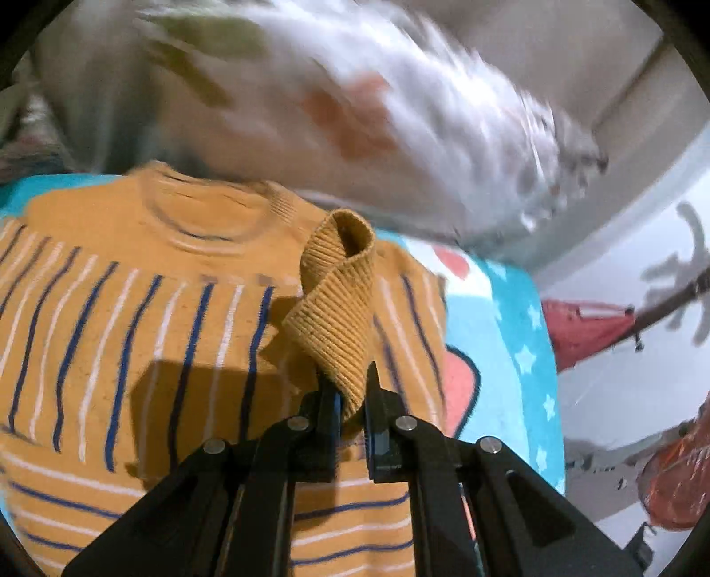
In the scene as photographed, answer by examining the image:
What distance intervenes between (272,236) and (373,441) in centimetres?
21.6

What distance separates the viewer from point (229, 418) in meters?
0.134

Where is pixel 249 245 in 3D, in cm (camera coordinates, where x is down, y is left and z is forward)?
(-4.7, 9.5, 23.6)

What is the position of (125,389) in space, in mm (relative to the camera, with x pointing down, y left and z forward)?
(55, 135, 114)

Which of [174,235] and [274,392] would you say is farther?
[174,235]

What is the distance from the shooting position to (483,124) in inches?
7.09

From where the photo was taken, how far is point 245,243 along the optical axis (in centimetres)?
23.4

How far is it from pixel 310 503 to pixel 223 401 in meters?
0.084

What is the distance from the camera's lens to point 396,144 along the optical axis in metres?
0.206

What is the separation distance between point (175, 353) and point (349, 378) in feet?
0.402

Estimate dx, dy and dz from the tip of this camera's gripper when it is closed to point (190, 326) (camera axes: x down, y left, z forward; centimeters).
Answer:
(-1.6, 10.6, 2.5)

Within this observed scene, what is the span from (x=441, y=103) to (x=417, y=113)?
22 millimetres

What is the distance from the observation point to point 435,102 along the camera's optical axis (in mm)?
166

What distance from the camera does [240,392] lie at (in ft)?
0.481

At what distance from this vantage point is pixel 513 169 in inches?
9.17

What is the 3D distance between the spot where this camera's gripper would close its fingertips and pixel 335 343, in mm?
49

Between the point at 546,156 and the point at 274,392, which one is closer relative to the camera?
the point at 274,392

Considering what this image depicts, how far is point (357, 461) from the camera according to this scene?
144mm

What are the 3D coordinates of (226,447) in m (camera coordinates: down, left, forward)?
(0.040, 0.033, 0.059)

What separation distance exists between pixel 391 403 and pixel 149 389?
5.49 inches

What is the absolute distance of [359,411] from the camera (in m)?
0.086

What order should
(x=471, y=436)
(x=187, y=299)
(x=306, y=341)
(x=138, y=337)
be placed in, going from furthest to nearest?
1. (x=471, y=436)
2. (x=187, y=299)
3. (x=138, y=337)
4. (x=306, y=341)

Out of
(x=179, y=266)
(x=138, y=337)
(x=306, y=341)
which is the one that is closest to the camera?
(x=306, y=341)

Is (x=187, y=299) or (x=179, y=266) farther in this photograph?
(x=179, y=266)

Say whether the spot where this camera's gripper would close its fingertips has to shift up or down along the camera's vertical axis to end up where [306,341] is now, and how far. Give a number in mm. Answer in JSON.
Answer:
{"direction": "up", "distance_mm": 21}

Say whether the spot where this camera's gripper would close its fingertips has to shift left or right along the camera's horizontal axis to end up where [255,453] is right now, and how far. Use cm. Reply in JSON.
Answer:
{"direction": "left", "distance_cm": 2.4}

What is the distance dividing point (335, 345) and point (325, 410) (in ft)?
0.069
